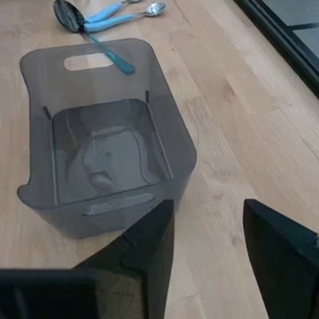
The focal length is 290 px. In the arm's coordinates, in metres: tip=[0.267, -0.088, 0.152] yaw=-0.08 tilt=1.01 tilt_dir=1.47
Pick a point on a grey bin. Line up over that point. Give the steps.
Grey bin: pixel (99, 152)
Where the gripper would land: (184, 303)
Gap right in the picture ≈ -0.097 m
Gap up in the picture ≈ 0.157 m
Picture right, in the arm's axes = (cos(yaw), sin(yaw)) = (cos(-0.08), sin(-0.08)) = (0.997, -0.080)
Picture up, in the arm's axes = (-sin(yaw), cos(yaw)) = (0.080, 0.997)
Move = gap right × picture right + gap up × picture up = -0.097 × (0.997, -0.080) + 0.157 × (0.080, 0.997) = (-0.084, 0.164) m
Goal = tip + move = (0.267, -0.088) + (-0.084, 0.164) = (0.183, 0.076) m
Length of the move = √((-0.084)² + 0.164²) = 0.184 m
Lined up already (within 0.02 m)? 0.184 ≥ 0.02, so no
